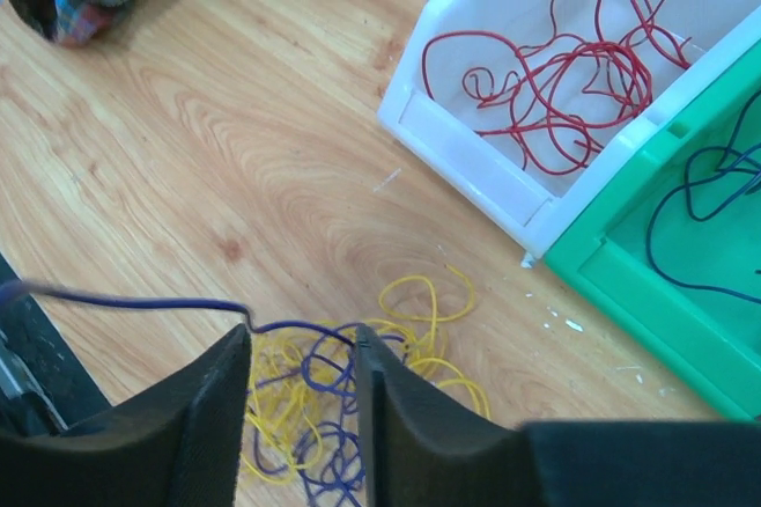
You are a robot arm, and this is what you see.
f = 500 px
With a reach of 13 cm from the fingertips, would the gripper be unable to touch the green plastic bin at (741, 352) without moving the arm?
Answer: yep
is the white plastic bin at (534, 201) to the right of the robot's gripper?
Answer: yep
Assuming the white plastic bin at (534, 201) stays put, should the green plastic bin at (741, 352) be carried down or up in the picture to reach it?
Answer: up
